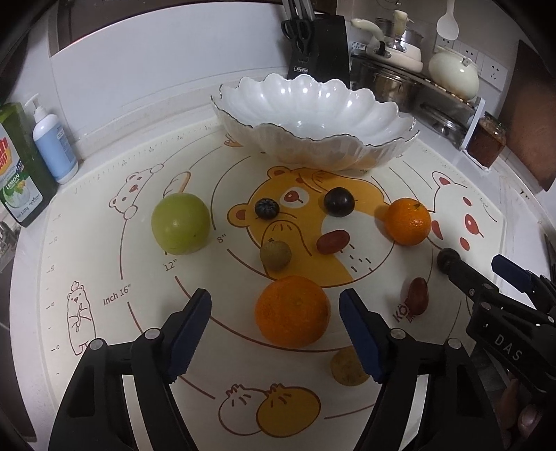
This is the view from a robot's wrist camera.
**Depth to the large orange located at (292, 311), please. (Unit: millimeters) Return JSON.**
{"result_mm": 113}

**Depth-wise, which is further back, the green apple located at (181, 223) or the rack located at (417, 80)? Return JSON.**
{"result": "rack"}

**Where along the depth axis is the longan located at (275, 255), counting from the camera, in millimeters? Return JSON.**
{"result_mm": 154}

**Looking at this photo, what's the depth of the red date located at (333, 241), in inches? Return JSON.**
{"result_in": 6.6}

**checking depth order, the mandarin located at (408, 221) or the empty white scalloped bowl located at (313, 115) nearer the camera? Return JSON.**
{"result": "mandarin"}

